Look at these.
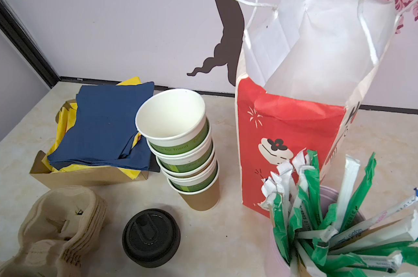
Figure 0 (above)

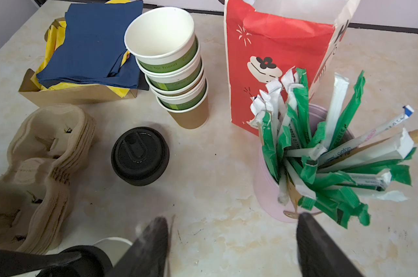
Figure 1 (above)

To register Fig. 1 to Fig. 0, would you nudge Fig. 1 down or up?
down
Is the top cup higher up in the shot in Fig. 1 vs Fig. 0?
yes
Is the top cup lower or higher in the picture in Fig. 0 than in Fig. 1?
lower
